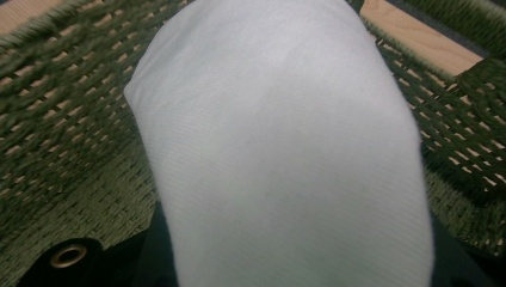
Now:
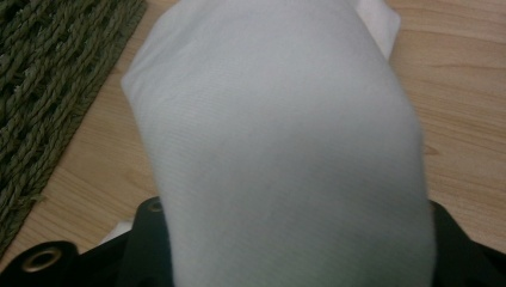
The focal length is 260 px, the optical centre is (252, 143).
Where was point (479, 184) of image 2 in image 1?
out of view
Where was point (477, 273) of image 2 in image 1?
on the gripper
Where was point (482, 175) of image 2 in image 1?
out of view
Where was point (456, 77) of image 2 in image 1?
out of view
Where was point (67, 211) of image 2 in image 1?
out of view
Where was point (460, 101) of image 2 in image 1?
out of view
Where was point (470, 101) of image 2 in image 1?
out of view
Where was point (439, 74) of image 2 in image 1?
out of view
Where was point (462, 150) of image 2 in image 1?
out of view
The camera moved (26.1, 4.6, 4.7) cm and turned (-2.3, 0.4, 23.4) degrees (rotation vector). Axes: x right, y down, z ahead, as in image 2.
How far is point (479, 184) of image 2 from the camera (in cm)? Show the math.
In image 1: out of view, so can't triangulate
Depth by eye ≈ 11.5 cm
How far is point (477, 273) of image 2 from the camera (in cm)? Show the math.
In image 1: it moves with the camera, so can't triangulate
Depth by eye ≈ 5.5 cm
